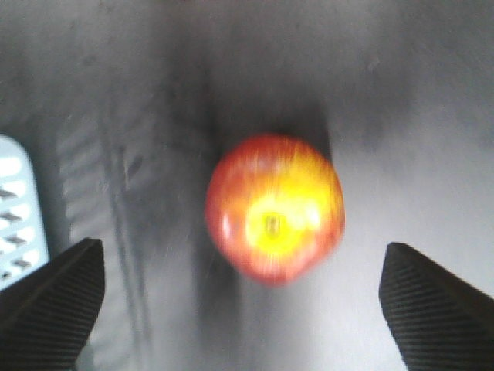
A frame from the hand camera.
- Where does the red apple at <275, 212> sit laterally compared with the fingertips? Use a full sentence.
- Lining my fingers up with the red apple at <275, 212> takes a sideways move of 15 mm right.
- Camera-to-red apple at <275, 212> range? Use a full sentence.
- The image puts the red apple at <275, 212> at a depth of 177 mm.
